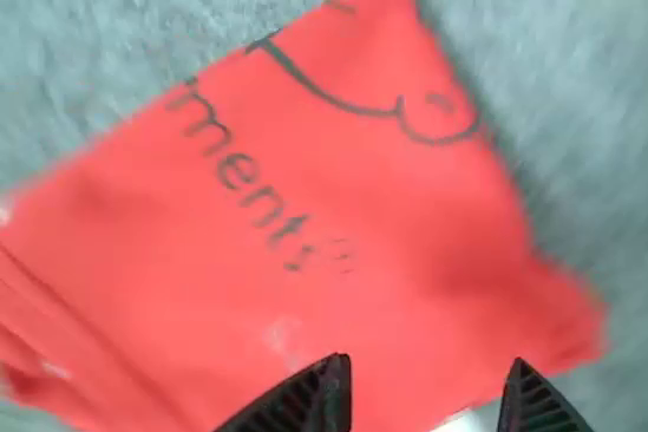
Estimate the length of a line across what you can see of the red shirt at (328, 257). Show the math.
Real size ≈ 20.1 cm
Edges: (65, 421), (496, 154)
Size in the image = √((496 − 65)² + (421 − 154)²) = 507 px
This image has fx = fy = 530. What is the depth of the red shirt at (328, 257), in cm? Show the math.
Depth = focal length × real size / size in the image = 530 × 20.1 / 507 = 21.0 cm
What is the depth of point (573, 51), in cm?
18.9
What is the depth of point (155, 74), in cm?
19.0
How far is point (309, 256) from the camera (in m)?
0.204
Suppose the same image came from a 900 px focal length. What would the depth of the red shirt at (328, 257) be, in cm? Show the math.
Depth = focal length × real size / size in the image = 900 × 20.1 / 507 = 35.7 cm
